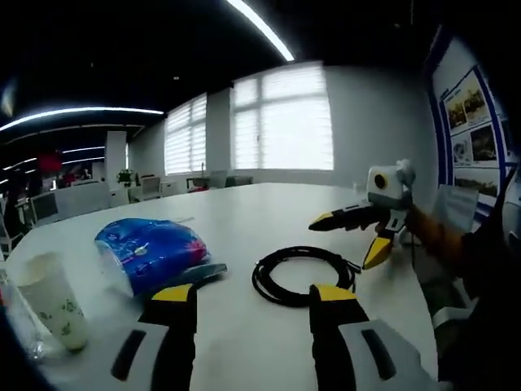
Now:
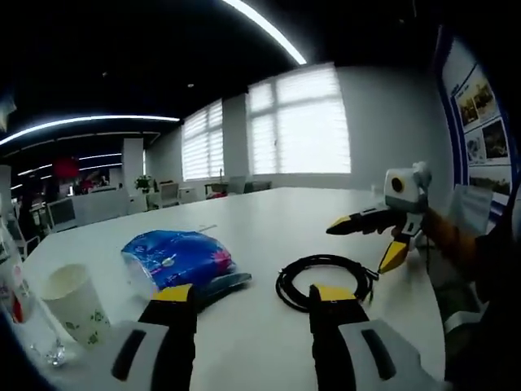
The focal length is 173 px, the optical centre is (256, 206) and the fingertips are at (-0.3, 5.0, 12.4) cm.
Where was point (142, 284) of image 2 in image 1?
[114, 274]
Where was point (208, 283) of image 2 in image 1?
[181, 273]
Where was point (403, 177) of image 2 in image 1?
[386, 174]
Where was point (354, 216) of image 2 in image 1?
[337, 212]
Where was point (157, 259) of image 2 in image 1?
[130, 248]
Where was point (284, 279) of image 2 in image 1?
[261, 271]
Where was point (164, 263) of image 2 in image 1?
[136, 252]
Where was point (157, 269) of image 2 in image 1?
[130, 257]
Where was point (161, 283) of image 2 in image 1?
[131, 271]
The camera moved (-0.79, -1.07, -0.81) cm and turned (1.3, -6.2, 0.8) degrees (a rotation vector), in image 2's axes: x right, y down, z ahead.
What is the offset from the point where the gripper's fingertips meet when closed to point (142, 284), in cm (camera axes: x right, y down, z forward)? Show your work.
Match in image 1: (114, 274)
Lens distortion: too large to triangulate
Depth ≈ 15.1 cm
Right of the camera ≈ -13.2 cm
Down from the camera ≈ 8.9 cm
Offset = (right, down, depth) - fingertips = (-13.2, 8.9, 15.1) - (-0.3, 5.0, 12.4) = (-12.9, 3.9, 2.7) cm
Would the fingertips close on that exact spot? no
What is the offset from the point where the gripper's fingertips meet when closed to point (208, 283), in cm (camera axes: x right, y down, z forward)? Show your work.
Match in image 1: (181, 273)
Lens distortion: too large to triangulate
Depth ≈ 19.8 cm
Right of the camera ≈ -6.1 cm
Down from the camera ≈ 9.6 cm
Offset = (right, down, depth) - fingertips = (-6.1, 9.6, 19.8) - (-0.3, 5.0, 12.4) = (-5.8, 4.6, 7.4) cm
Would the fingertips close on that exact spot? no
